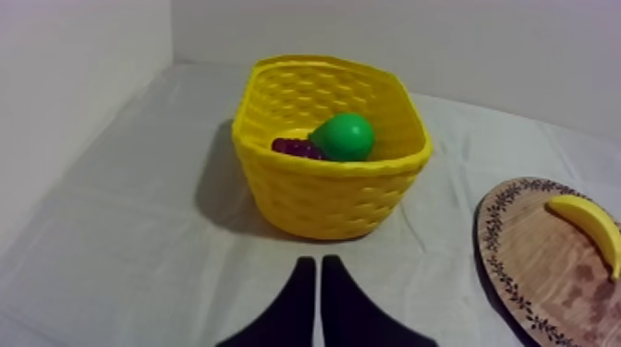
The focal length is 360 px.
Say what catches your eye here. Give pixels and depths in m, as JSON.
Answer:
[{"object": "pear", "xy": [344, 135], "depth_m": 0.435}]

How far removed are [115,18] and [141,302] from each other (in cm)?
42.7

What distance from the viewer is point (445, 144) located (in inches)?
20.60

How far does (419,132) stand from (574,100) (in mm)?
553

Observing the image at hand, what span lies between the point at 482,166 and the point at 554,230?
0.488 feet

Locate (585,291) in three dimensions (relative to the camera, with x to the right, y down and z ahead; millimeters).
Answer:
(316, 131, 305)

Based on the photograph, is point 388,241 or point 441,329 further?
point 388,241

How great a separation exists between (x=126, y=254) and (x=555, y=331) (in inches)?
17.77

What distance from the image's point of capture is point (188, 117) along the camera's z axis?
54.3cm

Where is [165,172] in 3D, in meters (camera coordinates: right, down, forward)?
(-0.187, -0.007, 0.438)

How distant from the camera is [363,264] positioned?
349 mm

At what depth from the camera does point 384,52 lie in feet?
2.10

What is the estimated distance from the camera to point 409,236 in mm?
379

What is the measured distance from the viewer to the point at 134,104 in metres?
0.56

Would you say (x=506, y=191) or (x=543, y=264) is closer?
(x=543, y=264)

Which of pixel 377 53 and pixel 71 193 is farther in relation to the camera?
pixel 377 53

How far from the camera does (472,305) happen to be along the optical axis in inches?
12.14

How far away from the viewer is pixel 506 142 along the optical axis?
54.0 centimetres
